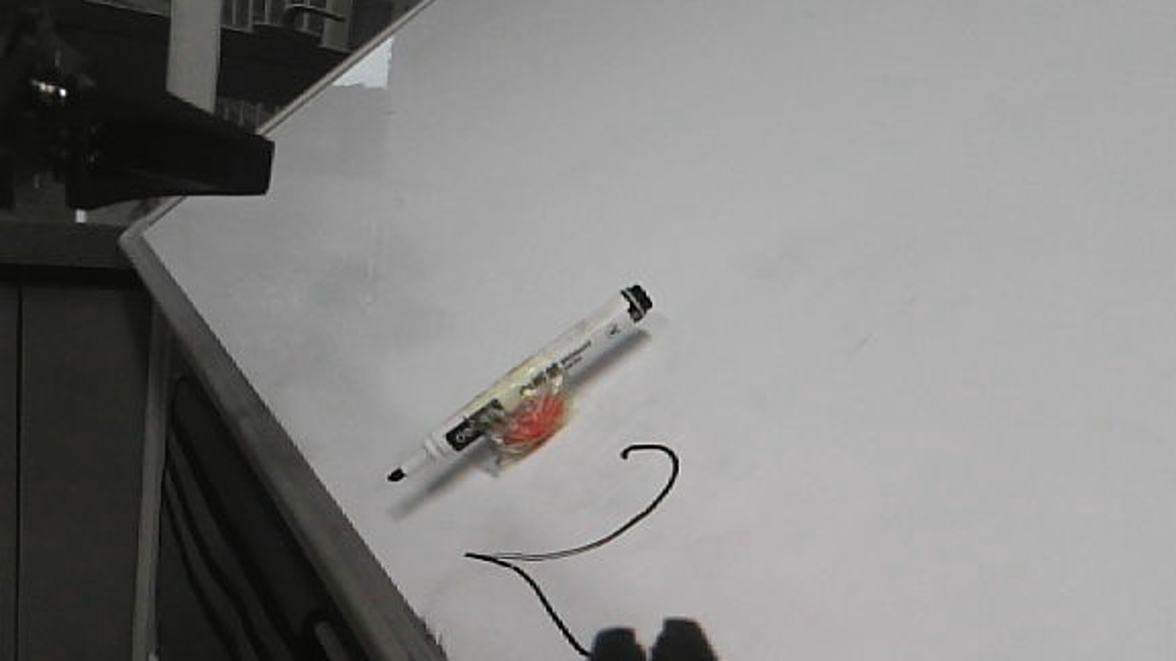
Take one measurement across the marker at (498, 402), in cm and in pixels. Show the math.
Real size ≈ 13.7 cm
Edge pixels: (392, 480), (646, 296)
Size in pixels = √((646 − 392)² + (480 − 296)²) = 314 px
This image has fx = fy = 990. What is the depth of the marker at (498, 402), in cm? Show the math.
Depth = focal length × real size / size in pixels = 990 × 13.7 / 314 = 43.2 cm
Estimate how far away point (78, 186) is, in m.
0.371
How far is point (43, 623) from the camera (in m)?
1.022
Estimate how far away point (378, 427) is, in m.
0.503
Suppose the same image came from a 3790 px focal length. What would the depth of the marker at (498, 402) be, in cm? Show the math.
Depth = focal length × real size / size in pixels = 3790 × 13.7 / 314 = 165.4 cm
